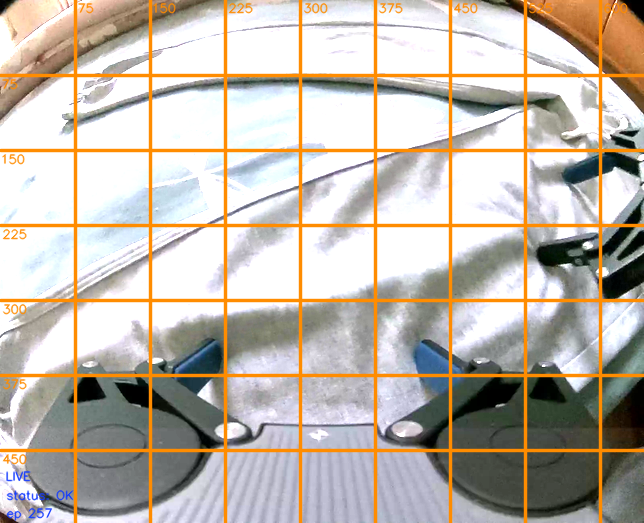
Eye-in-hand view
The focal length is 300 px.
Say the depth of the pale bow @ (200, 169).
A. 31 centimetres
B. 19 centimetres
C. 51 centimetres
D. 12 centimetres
B

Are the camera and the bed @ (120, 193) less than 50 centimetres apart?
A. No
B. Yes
B

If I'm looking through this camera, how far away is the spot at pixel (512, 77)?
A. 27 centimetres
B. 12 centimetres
A

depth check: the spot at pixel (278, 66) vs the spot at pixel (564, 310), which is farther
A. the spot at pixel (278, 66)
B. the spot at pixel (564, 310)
A

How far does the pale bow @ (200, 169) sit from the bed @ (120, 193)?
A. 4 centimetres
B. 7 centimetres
B

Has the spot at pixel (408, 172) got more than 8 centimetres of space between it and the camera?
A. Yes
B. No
A

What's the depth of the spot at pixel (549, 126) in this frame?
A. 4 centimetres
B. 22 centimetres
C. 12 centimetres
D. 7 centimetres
B

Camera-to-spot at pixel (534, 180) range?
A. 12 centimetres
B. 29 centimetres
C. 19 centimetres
C

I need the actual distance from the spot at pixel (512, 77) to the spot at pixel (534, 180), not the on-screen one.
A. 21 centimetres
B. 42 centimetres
A

